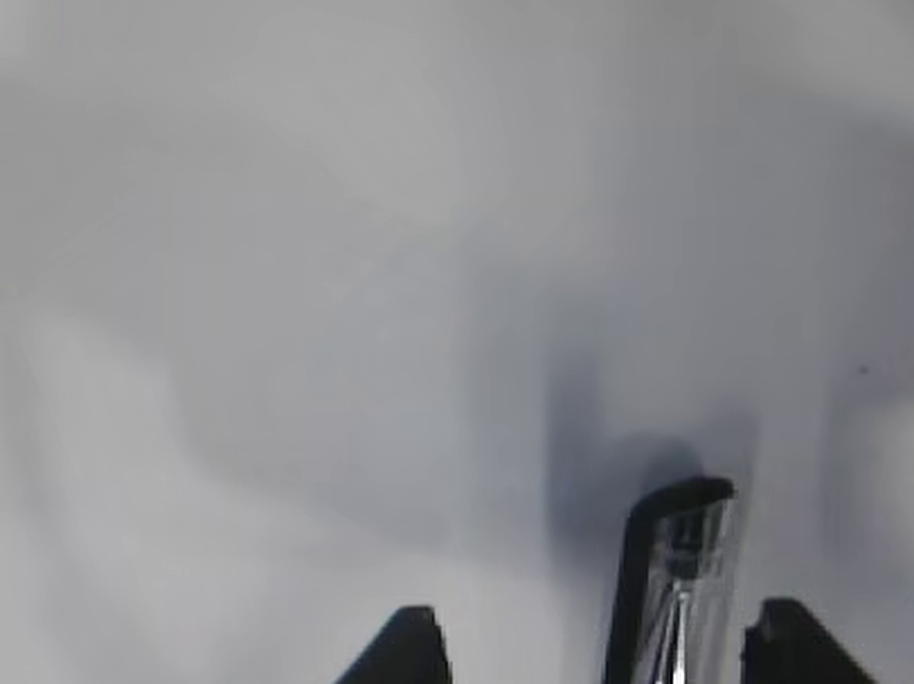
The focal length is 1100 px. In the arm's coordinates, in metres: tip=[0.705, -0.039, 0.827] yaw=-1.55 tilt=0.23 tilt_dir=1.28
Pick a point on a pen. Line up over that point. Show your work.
Pen: at (667, 649)
Where the gripper would land: (623, 542)
Gap right in the picture: about 0.007 m
Gap up in the picture: about -0.013 m
Picture right, in the arm's axes = (cos(yaw), sin(yaw)) = (cos(-1.55), sin(-1.55)) = (0.021, -1.000)
Picture up, in the arm's axes = (-sin(yaw), cos(yaw)) = (1.000, 0.021)
Move = gap right * picture right + gap up * picture up = 0.007 * (0.021, -1.000) + (-0.013) * (1.000, 0.021) = (-0.013, -0.007) m
Target = tip + move = (0.705, -0.039) + (-0.013, -0.007) = (0.692, -0.046) m
Distance to move = sqrt((-0.013)^2 + (-0.007)^2) = 0.015 m
Lined up already (within 0.02 m)? 0.015 < 0.02, so yes
